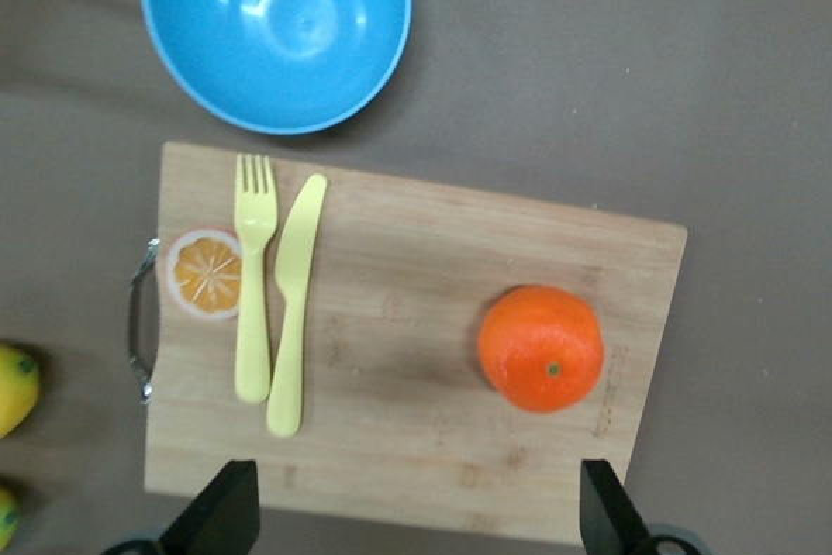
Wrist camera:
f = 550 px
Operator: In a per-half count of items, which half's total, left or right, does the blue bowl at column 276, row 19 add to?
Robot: Left.
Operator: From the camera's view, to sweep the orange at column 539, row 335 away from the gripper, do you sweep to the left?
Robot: No.
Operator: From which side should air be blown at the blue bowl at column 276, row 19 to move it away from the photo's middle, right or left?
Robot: Right.
